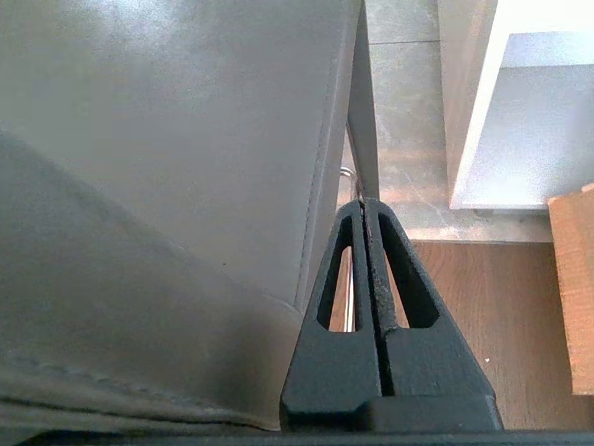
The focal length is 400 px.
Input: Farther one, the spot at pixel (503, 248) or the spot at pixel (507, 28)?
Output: the spot at pixel (503, 248)
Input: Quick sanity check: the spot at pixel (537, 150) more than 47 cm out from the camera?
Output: yes
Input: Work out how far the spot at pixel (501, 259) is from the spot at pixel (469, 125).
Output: about 34 cm
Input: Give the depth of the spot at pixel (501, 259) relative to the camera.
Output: about 72 cm
